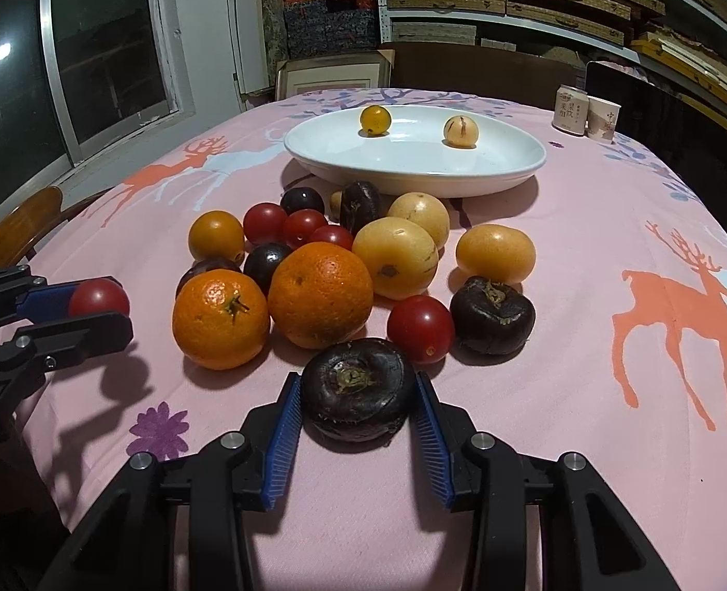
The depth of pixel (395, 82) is 1.242 metres.
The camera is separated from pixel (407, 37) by 1.120 metres.
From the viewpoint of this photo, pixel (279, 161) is 0.329 metres away.
